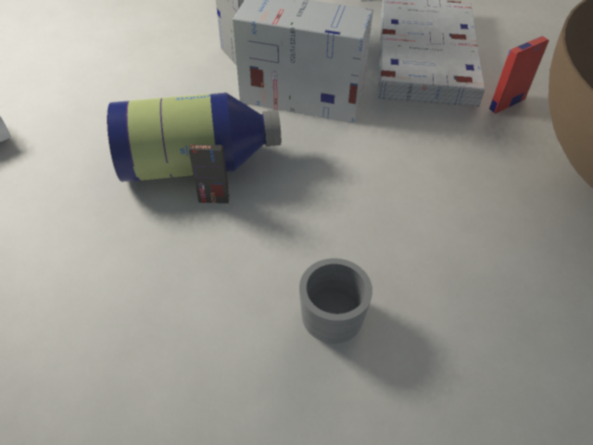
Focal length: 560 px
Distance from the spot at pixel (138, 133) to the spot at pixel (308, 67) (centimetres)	16.4 cm
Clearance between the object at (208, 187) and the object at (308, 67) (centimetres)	12.2 cm
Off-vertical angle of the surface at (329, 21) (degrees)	90°
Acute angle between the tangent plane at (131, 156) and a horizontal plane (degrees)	69°
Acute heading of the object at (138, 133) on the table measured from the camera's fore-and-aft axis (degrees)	81°
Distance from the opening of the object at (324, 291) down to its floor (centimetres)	3.3 cm
